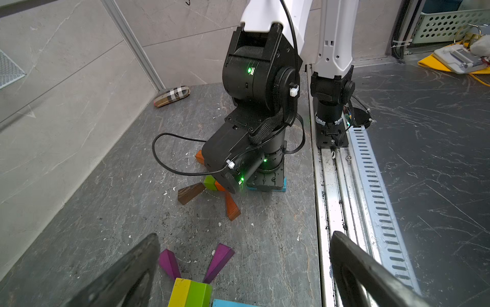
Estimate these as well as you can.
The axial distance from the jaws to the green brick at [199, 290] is 0.086 m.
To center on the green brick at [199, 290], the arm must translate left.
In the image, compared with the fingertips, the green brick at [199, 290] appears lower.
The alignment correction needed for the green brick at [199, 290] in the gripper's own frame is 0.073 m to the left and 0.231 m down.
